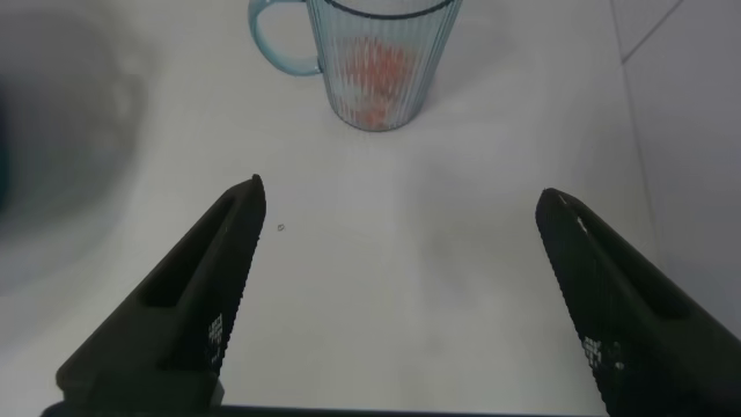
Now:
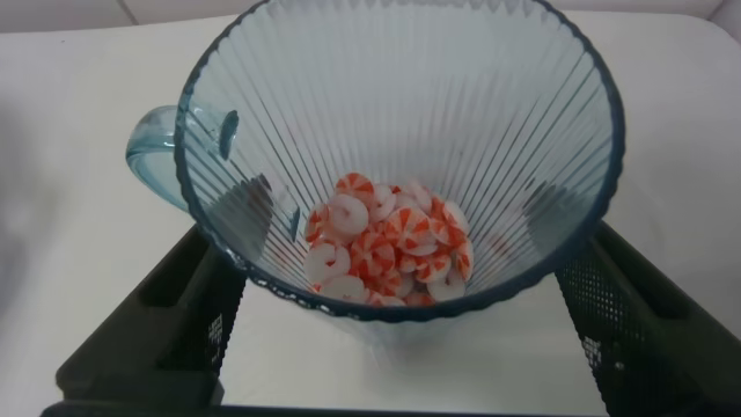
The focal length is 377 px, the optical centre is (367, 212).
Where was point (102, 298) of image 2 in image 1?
[198, 109]
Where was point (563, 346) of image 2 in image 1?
[481, 126]
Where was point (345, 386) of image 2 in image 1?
[359, 148]
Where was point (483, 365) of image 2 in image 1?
[437, 136]
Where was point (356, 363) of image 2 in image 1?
[364, 137]
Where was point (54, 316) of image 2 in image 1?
[168, 120]
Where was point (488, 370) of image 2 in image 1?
[440, 138]
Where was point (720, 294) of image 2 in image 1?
[568, 100]
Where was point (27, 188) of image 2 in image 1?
[123, 45]
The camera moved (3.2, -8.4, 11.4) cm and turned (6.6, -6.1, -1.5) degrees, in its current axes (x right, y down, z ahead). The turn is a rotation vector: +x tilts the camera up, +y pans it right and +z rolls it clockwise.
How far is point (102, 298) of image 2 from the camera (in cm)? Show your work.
Match in image 1: (198, 109)
Lens distortion: small
Without the rotation = (198, 109) rotated by (-6.6, 6.1, 1.5) degrees = (250, 154)
Parallax in x = 250 − 102 = 148 px
Pixels from centre = 250 − 367 = -117 px
Depth = (focal length × move right − pixels from centre × move ahead) ÷ parallax = (377 × 3.2 − (-117) × 11.4) ÷ 148 = (1206.4 − (-1333.8)) ÷ 148 = 2540.2 ÷ 148 = 17.2 cm
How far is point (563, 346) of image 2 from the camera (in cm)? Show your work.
Match in image 1: (481, 126)
Lens distortion: small
Without the rotation = (481, 126) rotated by (-6.6, 6.1, 1.5) degrees = (525, 172)
Parallax in y = 172 − 346 = -174 px
Pixels from centre = 172 − 212 = -40 px
Depth = (focal length × move down − pixels from centre × move ahead) ÷ parallax = (377 × (-8.4) − (-40) × 11.4) ÷ (-174) = (-3166.8 − (-456)) ÷ (-174) = -2710.8 ÷ (-174) = 15.6 cm
